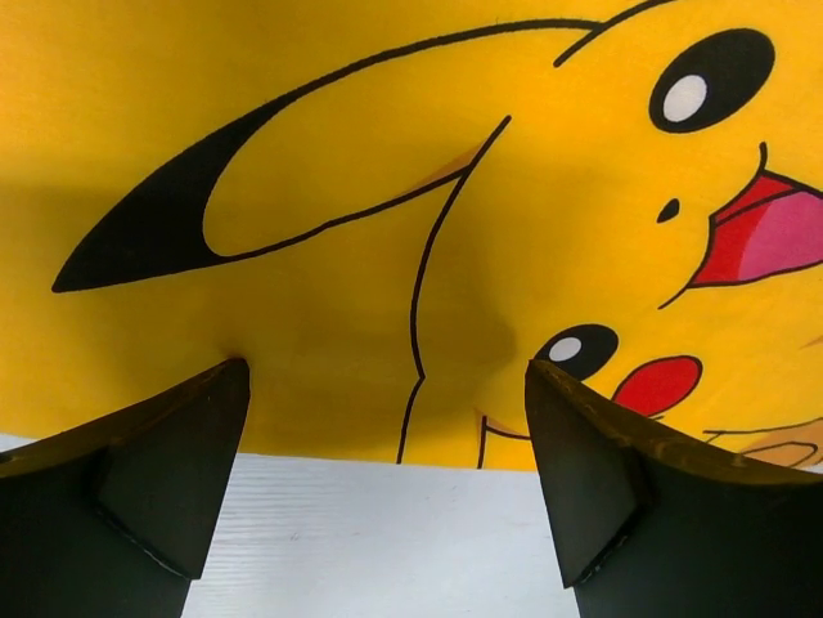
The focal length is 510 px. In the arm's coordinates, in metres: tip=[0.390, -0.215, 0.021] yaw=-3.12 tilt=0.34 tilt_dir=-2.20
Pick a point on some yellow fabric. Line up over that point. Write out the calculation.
Yellow fabric: pixel (553, 160)
Where the gripper would land: (379, 354)
Offset right in the picture ~ 0.045 m
Offset up in the picture ~ 0.059 m
Picture right, in the arm's axes = (cos(yaw), sin(yaw)) = (cos(-3.12), sin(-3.12)) = (-1.000, -0.022)
Picture up, in the arm's axes = (-sin(yaw), cos(yaw)) = (0.022, -1.000)
Move = offset right * picture right + offset up * picture up = 0.045 * (-1.000, -0.022) + 0.059 * (0.022, -1.000) = (-0.044, -0.060) m
Target = tip + move = (0.390, -0.215) + (-0.044, -0.060) = (0.346, -0.275) m
Distance to move = sqrt((-0.044)**2 + (-0.060)**2) = 0.074 m
Already lined up (within 0.02 m)? 0.074 >= 0.02, so no
